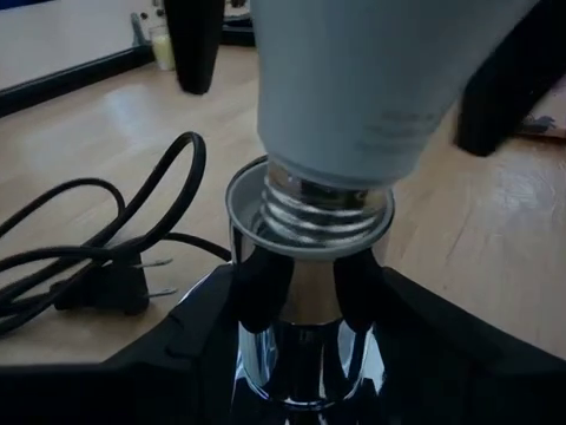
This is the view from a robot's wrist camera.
Input: Need the closer of the chrome lamp socket at column 298, row 355 and the two-pronged plug at column 117, row 287 to the camera.
Output: The chrome lamp socket
Input: Range to the lightbulb at column 363, row 83? Answer in cm.
Output: 6.1 cm
Input: What's the distance to the surface at column 545, row 335 from the camera position? Answer in cm.
Output: 15.2 cm
Input: How far does the surface at column 518, row 155 lie from the point of view of this shot? Answer in cm.
Output: 26.0 cm
Input: What's farther from the viewpoint: the surface at column 241, row 119 or the surface at column 518, row 246?
Output: The surface at column 241, row 119
Input: Please compute the straight-line distance between the two-pronged plug at column 117, row 287 and the chrome lamp socket at column 298, row 355. Answer in cm.
Output: 9.5 cm
Input: Which is the far one, the surface at column 505, row 286 or the surface at column 560, row 223?
Output: The surface at column 560, row 223
